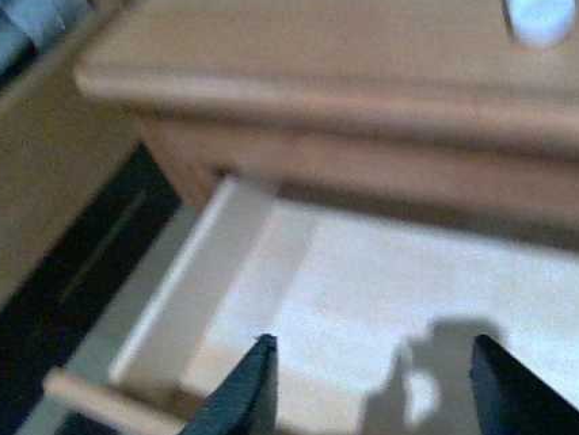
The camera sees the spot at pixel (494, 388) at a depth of 8.6 centimeters.
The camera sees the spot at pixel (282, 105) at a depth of 32.5 centimeters.
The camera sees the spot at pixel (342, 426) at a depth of 37.1 centimeters.
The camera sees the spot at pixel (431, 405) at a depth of 35.8 centimeters.
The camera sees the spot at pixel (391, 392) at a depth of 37.4 centimeters.
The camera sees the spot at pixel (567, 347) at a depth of 35.6 centimeters.
